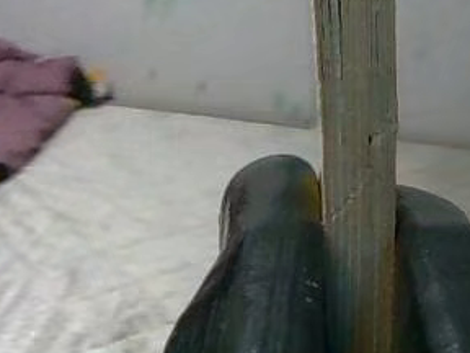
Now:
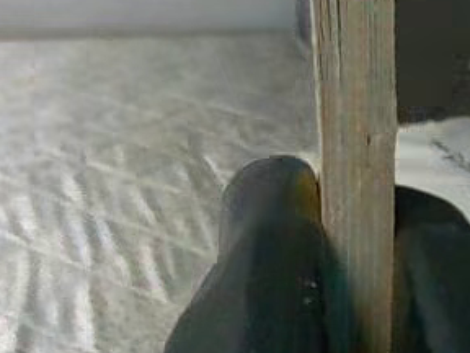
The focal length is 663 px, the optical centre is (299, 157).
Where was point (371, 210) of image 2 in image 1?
moved
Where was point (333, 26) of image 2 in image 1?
moved
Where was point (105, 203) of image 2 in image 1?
out of view
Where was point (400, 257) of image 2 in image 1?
on the gripper
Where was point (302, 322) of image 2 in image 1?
on the gripper
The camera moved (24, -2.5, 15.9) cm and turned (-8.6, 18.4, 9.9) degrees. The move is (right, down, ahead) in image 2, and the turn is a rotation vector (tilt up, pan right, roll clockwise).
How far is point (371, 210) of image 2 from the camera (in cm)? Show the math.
In image 1: it moved, so can't triangulate
Depth: about 7.8 cm
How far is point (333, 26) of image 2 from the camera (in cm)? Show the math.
In image 1: it moved, so can't triangulate
Depth: about 8.0 cm
